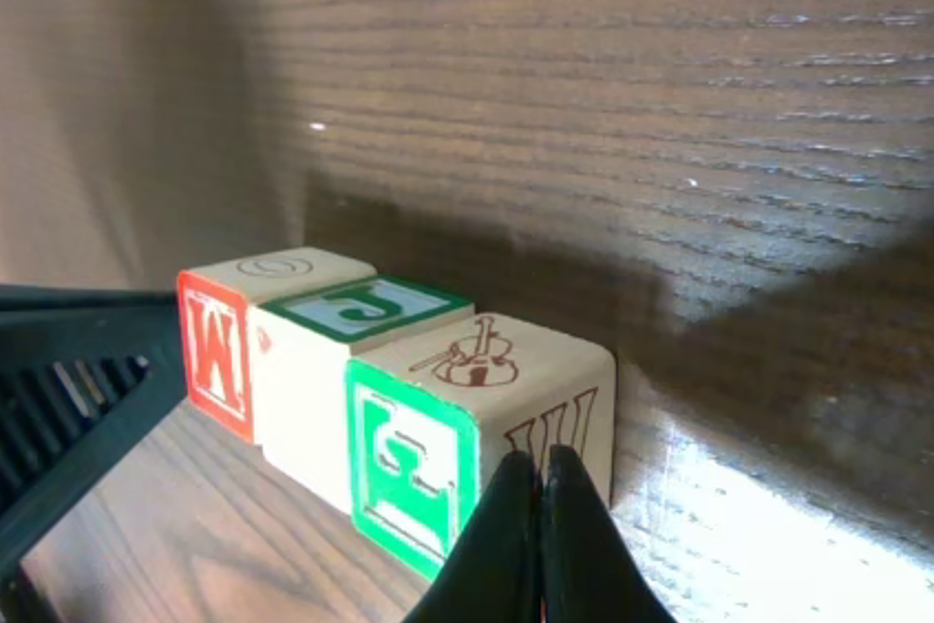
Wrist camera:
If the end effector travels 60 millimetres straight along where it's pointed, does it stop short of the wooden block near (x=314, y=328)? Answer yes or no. no
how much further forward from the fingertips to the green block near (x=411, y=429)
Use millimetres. approx. 7 millimetres
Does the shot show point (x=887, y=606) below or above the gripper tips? below
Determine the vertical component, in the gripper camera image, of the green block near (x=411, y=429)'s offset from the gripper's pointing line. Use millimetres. up: 7 millimetres
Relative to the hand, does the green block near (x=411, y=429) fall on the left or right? left
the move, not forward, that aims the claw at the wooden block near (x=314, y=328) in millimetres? left: 34 millimetres, up: 12 millimetres
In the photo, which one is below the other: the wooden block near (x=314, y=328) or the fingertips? the fingertips
